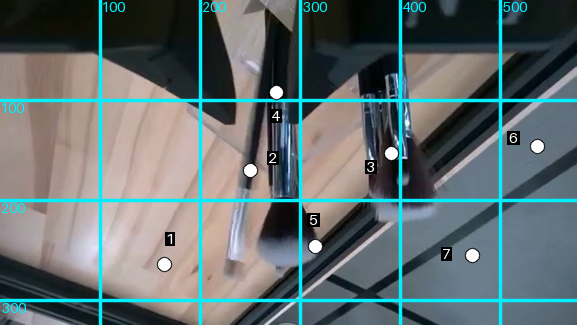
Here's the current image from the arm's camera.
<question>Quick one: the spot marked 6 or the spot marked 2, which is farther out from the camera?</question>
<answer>the spot marked 6</answer>
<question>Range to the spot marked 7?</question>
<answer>about 139.8 centimeters</answer>
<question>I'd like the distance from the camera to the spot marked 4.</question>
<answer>about 13.5 centimeters</answer>
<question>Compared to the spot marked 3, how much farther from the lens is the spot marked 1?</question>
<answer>about 22.1 centimeters</answer>
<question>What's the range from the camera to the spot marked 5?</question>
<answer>about 11.9 centimeters</answer>
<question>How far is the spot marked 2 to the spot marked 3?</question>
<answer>about 6.2 centimeters</answer>
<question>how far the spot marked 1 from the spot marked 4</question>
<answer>about 27.4 centimeters</answer>
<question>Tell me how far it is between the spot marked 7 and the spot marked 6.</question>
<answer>about 61.4 centimeters</answer>
